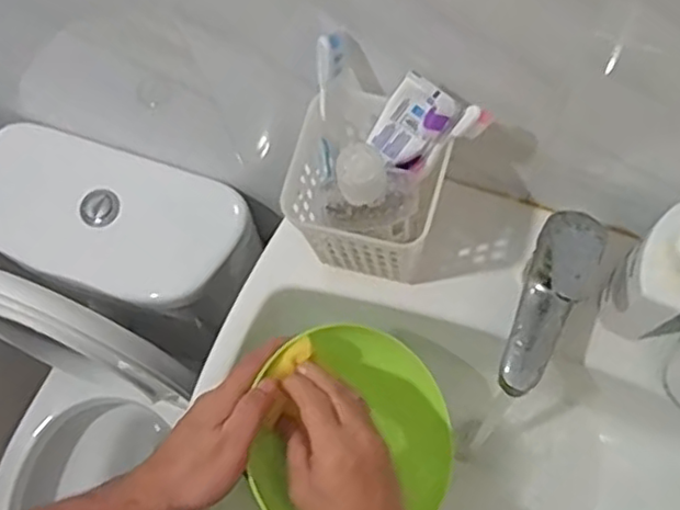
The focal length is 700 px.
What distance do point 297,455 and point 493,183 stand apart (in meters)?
0.277

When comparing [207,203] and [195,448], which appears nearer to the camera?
[195,448]

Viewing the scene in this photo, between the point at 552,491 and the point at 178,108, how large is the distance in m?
0.620

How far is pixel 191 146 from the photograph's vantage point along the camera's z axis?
3.018 ft

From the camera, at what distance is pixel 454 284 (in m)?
0.588

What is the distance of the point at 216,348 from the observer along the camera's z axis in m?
0.594

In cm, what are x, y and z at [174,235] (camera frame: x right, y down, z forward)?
(-22.9, -2.4, 98.5)

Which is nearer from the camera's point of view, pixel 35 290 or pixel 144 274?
pixel 35 290

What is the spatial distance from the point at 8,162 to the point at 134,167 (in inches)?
5.85

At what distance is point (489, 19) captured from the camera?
1.460 ft

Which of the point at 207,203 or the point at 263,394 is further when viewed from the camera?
the point at 207,203

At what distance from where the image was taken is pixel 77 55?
87.1cm

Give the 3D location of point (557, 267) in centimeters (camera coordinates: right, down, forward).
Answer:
(15.0, 1.0, 48.4)

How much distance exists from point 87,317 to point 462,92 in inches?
19.20

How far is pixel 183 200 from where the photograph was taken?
3.178 ft

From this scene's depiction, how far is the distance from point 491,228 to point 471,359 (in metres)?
0.150

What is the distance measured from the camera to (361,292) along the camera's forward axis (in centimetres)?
59.8

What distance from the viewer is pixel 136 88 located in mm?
882

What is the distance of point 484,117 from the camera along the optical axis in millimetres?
464

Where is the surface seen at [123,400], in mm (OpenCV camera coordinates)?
(-364, 247, 1157)

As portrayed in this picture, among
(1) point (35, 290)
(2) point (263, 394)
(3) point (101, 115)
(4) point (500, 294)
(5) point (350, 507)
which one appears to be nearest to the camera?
(5) point (350, 507)

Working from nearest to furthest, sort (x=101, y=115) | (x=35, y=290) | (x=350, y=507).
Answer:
(x=350, y=507), (x=35, y=290), (x=101, y=115)

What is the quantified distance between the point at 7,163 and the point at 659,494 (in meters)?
0.806
